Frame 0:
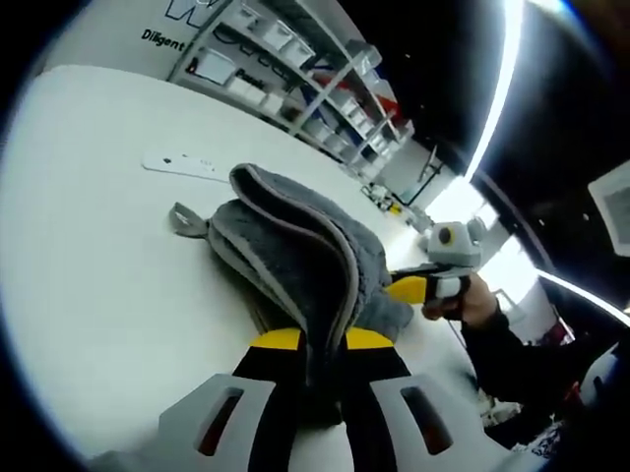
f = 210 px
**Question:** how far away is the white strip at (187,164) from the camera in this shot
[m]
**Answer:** 0.21

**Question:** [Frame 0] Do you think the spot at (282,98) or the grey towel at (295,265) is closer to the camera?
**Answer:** grey towel at (295,265)

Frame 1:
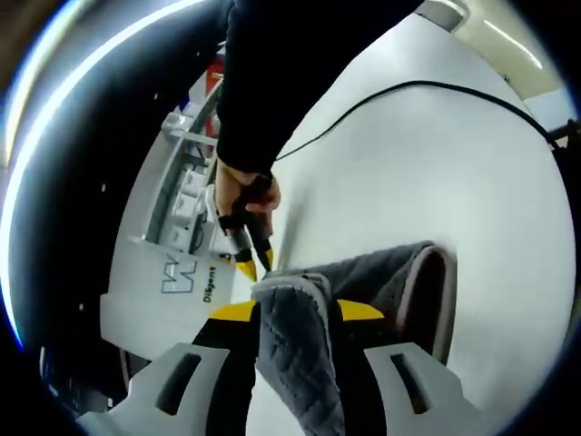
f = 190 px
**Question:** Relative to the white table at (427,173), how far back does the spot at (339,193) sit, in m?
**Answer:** 0.11

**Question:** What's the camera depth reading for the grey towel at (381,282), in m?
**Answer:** 0.12

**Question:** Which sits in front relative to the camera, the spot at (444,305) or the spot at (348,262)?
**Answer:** spot at (444,305)

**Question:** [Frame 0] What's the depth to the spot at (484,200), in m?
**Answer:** 4.58

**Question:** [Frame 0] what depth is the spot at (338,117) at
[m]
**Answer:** 3.37

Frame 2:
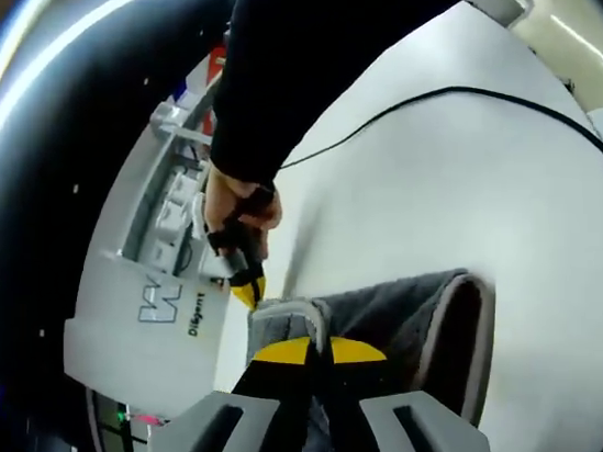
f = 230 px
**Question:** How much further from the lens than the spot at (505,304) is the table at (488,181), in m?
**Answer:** 0.03

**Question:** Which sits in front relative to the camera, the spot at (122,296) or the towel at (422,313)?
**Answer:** towel at (422,313)

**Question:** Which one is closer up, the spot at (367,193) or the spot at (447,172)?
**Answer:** spot at (447,172)

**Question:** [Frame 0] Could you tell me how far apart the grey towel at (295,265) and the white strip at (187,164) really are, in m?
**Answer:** 0.21

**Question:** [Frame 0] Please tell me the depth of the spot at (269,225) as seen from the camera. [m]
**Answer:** 0.13

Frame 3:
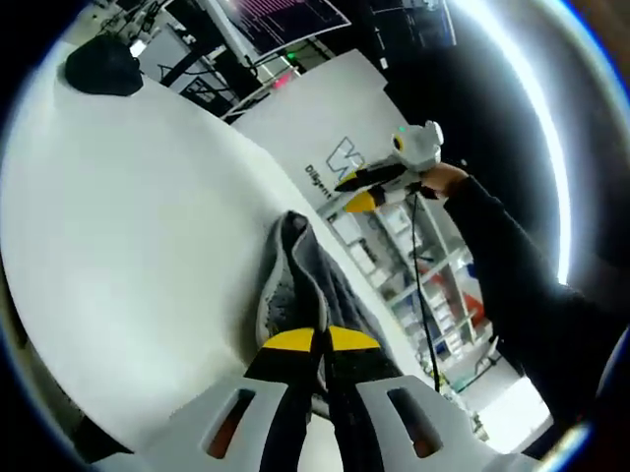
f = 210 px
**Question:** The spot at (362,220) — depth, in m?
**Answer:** 2.99

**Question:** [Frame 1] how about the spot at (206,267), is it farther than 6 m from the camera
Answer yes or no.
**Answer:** No

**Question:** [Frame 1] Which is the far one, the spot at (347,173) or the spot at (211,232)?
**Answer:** spot at (211,232)

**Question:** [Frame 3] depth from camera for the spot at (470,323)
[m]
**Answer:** 2.97

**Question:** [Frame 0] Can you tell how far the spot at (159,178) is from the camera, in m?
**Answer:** 0.16

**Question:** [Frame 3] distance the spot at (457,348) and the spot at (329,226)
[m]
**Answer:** 3.86

